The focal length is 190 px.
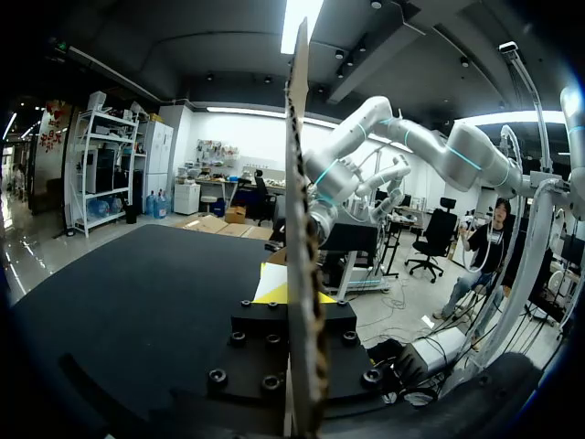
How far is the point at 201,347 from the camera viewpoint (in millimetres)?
208

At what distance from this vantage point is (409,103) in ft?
11.341

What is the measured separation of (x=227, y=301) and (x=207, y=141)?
5168mm

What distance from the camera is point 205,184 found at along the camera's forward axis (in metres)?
4.251

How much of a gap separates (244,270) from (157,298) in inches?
9.47

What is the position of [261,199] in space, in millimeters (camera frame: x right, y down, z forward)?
(-713, -319, 4196)

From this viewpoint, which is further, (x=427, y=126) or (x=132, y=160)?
(x=427, y=126)

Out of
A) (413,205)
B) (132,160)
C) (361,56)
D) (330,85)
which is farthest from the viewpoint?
(413,205)

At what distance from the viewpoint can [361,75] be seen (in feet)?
8.085

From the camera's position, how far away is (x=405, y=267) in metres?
2.556

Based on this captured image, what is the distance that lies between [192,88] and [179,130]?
4.049 feet

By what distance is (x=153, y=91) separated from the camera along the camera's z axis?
295.3 centimetres

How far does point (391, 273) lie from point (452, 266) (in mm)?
1825

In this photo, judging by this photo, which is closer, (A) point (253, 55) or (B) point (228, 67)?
(A) point (253, 55)

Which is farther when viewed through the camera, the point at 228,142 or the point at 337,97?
the point at 228,142

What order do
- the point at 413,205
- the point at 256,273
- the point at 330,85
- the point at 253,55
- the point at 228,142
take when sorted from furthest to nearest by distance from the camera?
the point at 413,205, the point at 228,142, the point at 330,85, the point at 253,55, the point at 256,273

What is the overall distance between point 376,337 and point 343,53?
12.521 ft

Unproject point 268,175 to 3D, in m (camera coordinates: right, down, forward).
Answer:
(-0.642, -0.966, 4.664)

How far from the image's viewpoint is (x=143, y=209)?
10.075 feet

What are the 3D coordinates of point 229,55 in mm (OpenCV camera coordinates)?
(-1277, -3150, 2695)

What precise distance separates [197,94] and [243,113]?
139.4 centimetres

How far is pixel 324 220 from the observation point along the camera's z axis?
482mm

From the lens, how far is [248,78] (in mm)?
3780
